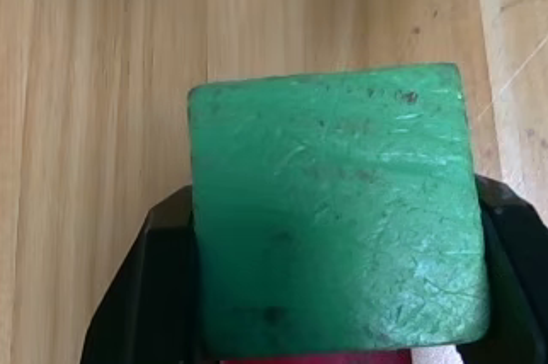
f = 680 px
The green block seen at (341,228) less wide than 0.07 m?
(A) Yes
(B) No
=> A
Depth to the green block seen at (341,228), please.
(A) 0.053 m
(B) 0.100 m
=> B
